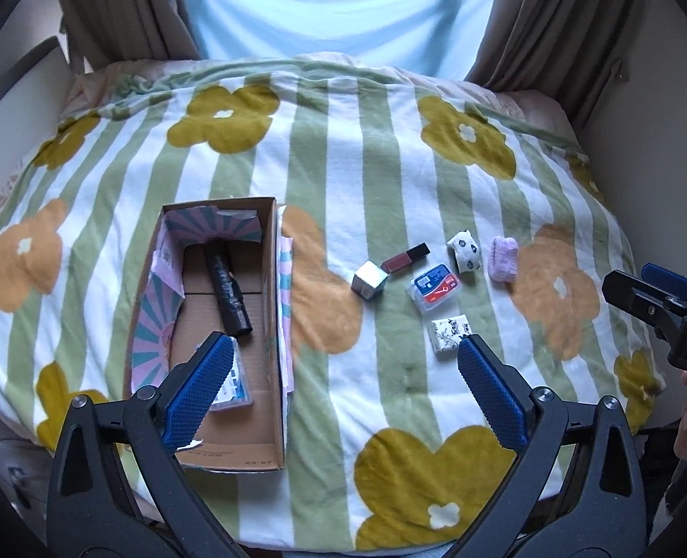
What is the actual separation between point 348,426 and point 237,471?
0.522ft

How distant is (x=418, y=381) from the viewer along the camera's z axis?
370 mm

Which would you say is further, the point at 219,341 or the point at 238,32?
the point at 238,32

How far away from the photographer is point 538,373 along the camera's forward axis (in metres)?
0.369

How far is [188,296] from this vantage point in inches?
14.43

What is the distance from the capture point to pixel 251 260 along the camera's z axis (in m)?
0.402

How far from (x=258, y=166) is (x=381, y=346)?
14.68 inches

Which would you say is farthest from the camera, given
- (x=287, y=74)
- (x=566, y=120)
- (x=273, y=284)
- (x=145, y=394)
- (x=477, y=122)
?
(x=566, y=120)

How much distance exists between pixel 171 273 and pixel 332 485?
0.353m

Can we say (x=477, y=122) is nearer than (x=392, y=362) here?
No

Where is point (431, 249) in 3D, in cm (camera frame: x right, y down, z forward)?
(15.0, -5.0, 45.6)

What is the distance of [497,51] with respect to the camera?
0.559 meters

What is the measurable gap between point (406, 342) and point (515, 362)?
0.203 meters

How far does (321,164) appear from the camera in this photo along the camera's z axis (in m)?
0.476

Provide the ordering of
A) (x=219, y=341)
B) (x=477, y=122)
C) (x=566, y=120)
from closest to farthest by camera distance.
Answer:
(x=219, y=341) → (x=477, y=122) → (x=566, y=120)

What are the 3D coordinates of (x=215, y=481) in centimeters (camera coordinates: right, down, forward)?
(-16.3, 26.4, 25.7)

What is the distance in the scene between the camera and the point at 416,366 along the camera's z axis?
37.7 centimetres

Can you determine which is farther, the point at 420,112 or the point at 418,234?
the point at 420,112

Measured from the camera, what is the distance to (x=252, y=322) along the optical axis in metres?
0.368

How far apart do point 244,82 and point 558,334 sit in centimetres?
89.0

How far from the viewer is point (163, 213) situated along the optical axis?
0.318 metres

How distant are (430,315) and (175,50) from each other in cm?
107.2

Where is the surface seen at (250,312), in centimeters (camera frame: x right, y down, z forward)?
(-13.1, 4.8, 37.4)
